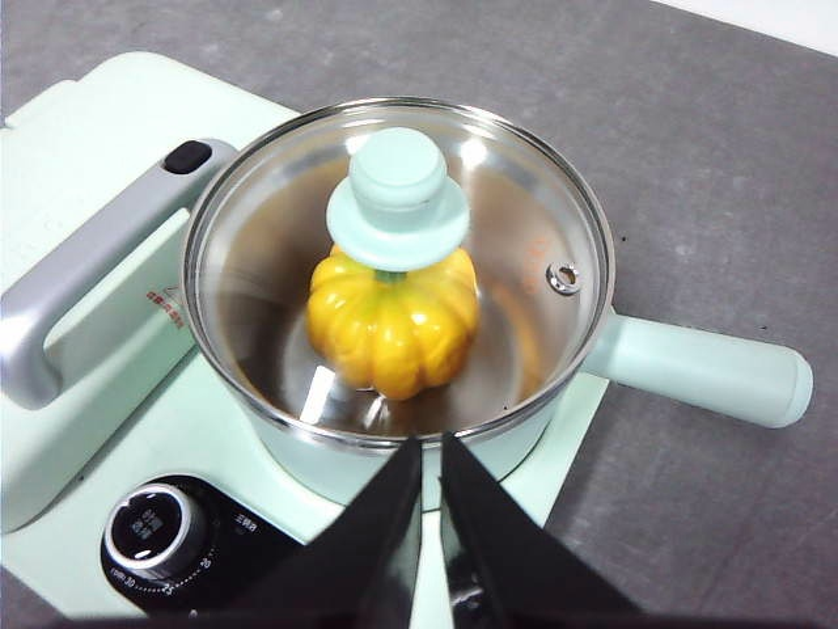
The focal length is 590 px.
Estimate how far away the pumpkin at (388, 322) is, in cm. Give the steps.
Real size ≈ 7.6 cm
Edges: (306, 320), (475, 325)
Size in the image = √((475 - 306)² + (325 - 320)²) = 169 px
Distance from the camera = focal length · real size / size in the image = 590 · 7.6 / 169 = 26.5 cm
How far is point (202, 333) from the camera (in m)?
0.196
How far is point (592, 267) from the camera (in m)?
0.221
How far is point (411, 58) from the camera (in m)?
0.516
